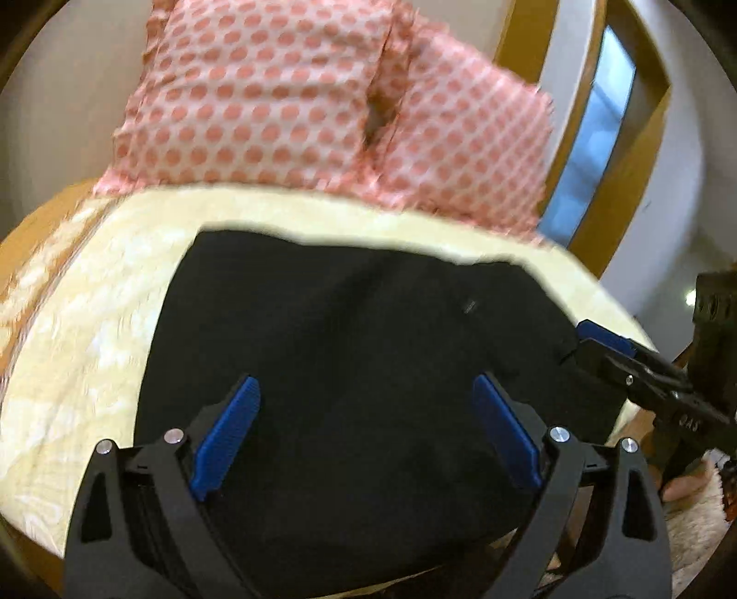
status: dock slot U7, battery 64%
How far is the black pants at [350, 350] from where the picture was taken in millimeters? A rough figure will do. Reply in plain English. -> Approximately 165 mm.
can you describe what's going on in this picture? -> a dark piece of clothing or fabric is spread over a cream-coloured bed or cushioned seat, with patterned pillows behind it. gripper parts with blue pads reach in from the bottom, and another gripper is visible at the right edge.
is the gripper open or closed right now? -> it's open
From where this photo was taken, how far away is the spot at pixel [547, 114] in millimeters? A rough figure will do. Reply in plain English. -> 448 mm.
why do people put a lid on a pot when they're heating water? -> the lid keeps heat and steam in, so the water boils faster.
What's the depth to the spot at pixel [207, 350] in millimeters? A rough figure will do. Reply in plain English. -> I'd say 137 mm.
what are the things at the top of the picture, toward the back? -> they're pillows with a pinkish polka dot pattern and frilly edges.
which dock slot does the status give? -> U7
